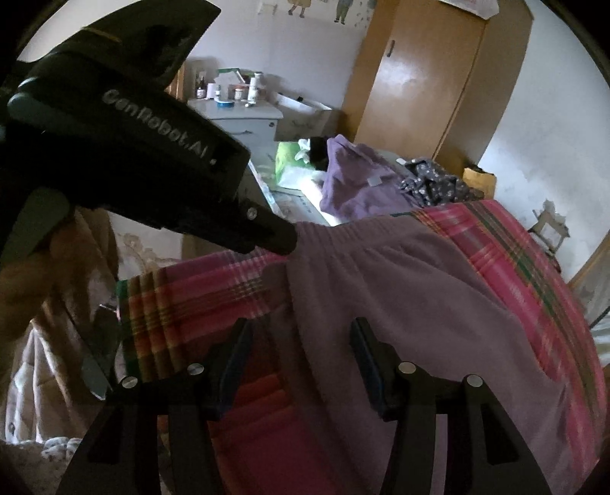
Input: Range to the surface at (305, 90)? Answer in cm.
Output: 119.4
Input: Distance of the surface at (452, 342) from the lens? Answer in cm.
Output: 12.2
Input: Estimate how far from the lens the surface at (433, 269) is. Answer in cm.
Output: 15.6
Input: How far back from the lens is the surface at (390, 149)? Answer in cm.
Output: 102.4
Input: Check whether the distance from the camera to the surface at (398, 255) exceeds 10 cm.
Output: yes
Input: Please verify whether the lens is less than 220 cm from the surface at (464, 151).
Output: yes
